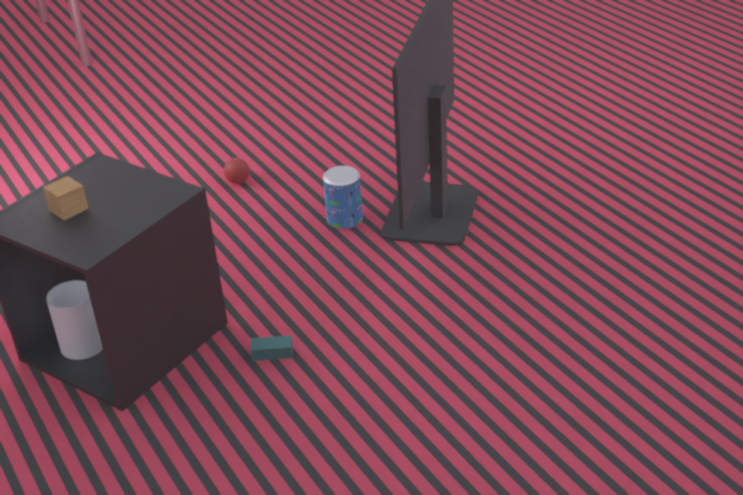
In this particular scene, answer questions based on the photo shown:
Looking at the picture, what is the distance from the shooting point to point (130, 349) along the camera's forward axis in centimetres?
174.0

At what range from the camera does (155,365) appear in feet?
5.927

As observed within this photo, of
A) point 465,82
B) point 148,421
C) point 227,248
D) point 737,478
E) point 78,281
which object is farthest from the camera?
point 465,82

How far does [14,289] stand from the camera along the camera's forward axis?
1823 mm

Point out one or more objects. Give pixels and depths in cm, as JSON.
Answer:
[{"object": "mug", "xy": [74, 320], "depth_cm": 182.3}, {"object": "ball", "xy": [237, 171], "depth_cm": 231.2}]

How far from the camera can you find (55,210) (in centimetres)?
173.2

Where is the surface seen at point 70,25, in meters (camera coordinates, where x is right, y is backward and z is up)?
(-0.880, -3.146, 0.649)

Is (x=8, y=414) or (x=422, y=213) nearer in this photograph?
(x=8, y=414)

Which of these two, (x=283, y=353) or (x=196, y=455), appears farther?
(x=283, y=353)

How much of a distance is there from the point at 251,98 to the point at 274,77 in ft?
0.405

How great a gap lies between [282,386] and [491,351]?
36.2cm

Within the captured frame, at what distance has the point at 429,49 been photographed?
2.012 m

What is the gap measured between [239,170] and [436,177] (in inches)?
17.90

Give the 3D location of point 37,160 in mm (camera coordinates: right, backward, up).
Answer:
(-773, -2487, 201)

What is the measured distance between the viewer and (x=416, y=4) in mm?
3136

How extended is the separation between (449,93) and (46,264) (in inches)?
35.43

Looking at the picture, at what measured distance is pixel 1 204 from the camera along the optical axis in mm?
2333

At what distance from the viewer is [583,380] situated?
1.769 metres
